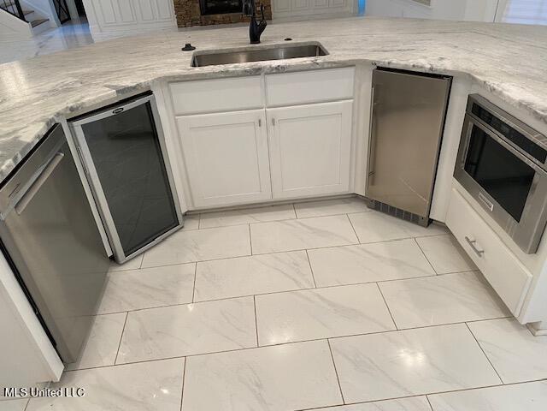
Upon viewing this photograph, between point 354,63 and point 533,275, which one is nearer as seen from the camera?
point 533,275

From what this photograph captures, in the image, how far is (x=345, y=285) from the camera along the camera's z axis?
1.95 m

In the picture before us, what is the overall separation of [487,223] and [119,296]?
5.85 ft

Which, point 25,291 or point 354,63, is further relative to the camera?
point 354,63

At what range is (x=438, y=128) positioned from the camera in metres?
1.98

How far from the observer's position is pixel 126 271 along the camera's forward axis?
2.13 meters

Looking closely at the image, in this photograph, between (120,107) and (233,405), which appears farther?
(120,107)

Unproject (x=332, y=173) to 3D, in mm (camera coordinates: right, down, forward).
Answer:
(364, -199, 2459)

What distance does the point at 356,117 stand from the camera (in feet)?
7.51

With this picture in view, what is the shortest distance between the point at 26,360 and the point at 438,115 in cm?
204

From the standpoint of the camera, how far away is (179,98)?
2.13 metres

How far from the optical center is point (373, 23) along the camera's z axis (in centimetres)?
282

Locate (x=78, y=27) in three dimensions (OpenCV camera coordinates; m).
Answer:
(-4.03, -3.66, 8.17)

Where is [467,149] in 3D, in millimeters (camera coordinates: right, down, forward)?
(922, -266, 1876)

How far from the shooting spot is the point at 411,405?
142cm

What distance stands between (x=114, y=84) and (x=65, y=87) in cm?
24

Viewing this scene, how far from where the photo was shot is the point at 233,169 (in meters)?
2.37

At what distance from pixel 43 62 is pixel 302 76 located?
61.9 inches

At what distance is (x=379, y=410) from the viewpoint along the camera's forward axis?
141 centimetres

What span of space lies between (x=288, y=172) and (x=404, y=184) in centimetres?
68

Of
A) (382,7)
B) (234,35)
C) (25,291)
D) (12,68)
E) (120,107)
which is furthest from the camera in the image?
(382,7)

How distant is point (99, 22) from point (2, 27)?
8.42 feet

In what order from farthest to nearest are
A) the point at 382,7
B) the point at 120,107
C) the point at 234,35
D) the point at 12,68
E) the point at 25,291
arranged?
1. the point at 382,7
2. the point at 234,35
3. the point at 12,68
4. the point at 120,107
5. the point at 25,291
